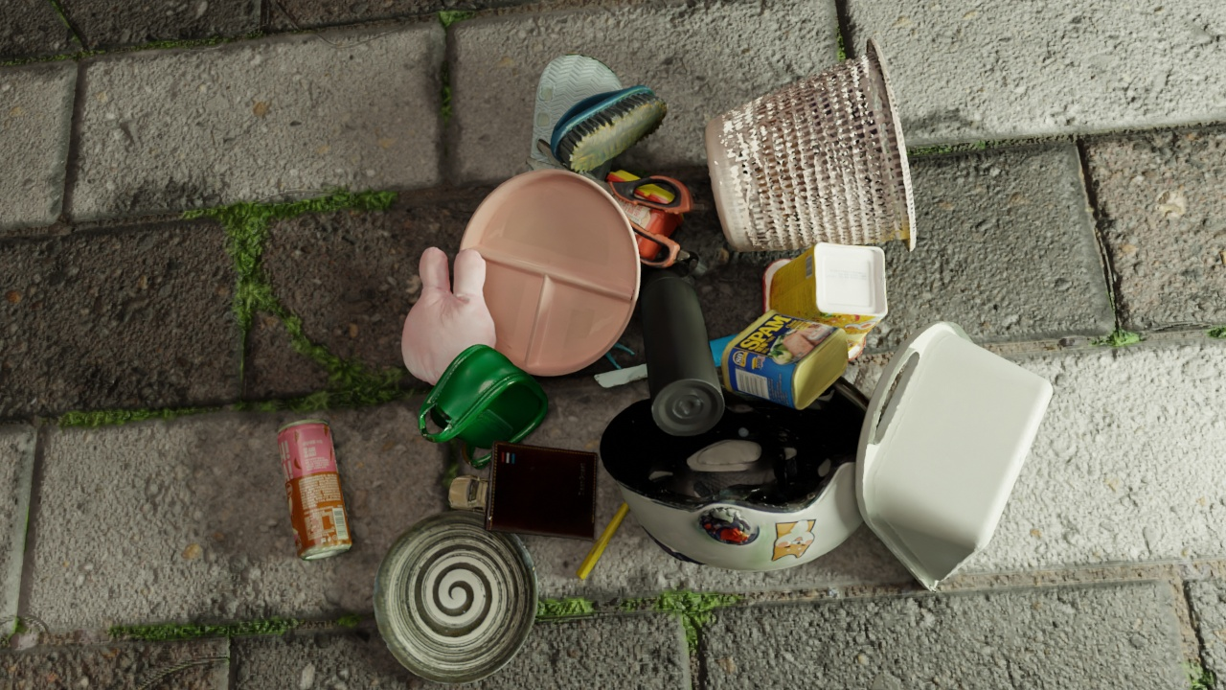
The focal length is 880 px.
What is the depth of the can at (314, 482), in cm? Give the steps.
Opposite edges: (299, 420), (326, 557)
Real size ≈ 15.4 cm
Size in the image = √((326 − 299)² + (557 − 420)²) = 140 px
Distance from the camera = focal length × real size ÷ size in the image = 880 × 15.4 ÷ 140 = 96.8 cm
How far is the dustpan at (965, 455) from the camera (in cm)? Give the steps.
Opposite edges: (991, 352), (900, 562)
Real size ≈ 21.8 cm
Size in the image = √((991 − 900)² + (562 − 352)²) = 229 px
Distance from the camera = focal length × real size ÷ size in the image = 880 × 21.8 ÷ 229 = 83.8 cm
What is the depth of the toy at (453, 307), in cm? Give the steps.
Opposite edges: (433, 246), (433, 385)
Real size ≈ 15.6 cm
Size in the image = 385 − 246 = 139 px
Distance from the camera = focal length × real size ÷ size in the image = 880 × 15.6 ÷ 139 = 98.8 cm
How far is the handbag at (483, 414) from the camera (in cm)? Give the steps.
Opposite edges: (497, 351), (430, 441)
Real size ≈ 12.1 cm
Size in the image = √((497 − 430)² + (441 − 351)²) = 112 px
Distance from the camera = focal length × real size ÷ size in the image = 880 × 12.1 ÷ 112 = 95.1 cm
